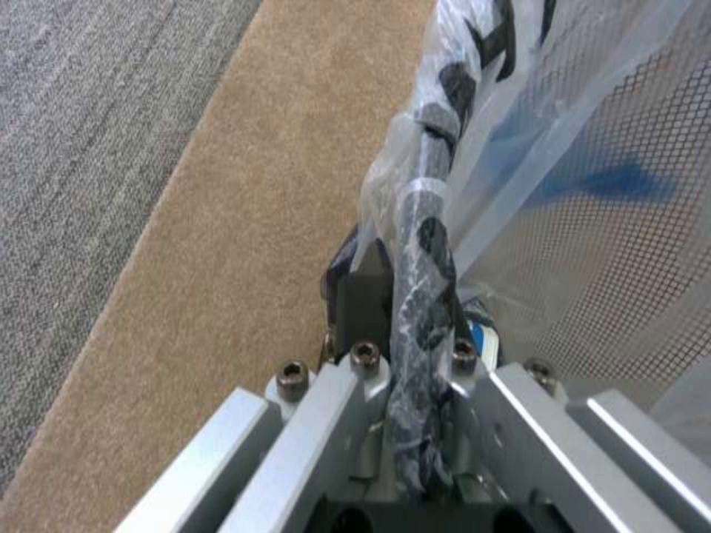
In this picture, how far from the camera is the spot at (481, 35)?
Answer:
Maybe 11.6 cm.
Could you work out the distance between the spot at (127, 25) and the spot at (370, 364)?
Answer:
That's roughly 55.1 cm.
Along the viewing direction, how far away is the spot at (249, 231)?
Answer:
Around 42.2 cm.
What's the z-distance of the spot at (75, 248) from the camera?
Answer:
Roughly 38.4 cm from the viewpoint.
